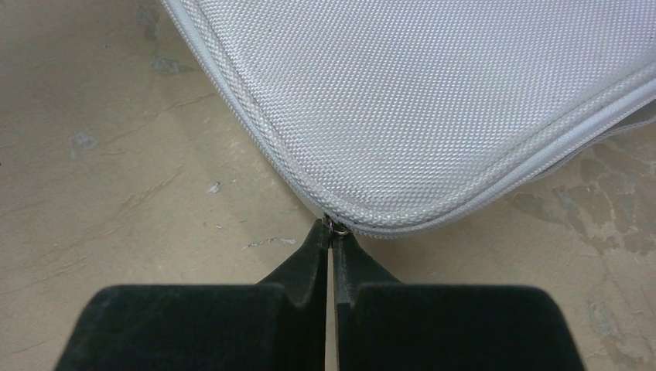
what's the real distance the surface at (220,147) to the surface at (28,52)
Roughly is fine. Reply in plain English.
It comes to 14 cm.

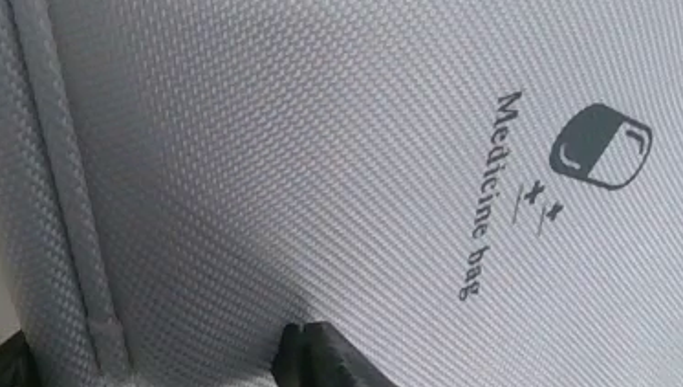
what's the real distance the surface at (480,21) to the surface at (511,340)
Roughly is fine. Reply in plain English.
It comes to 8 cm.

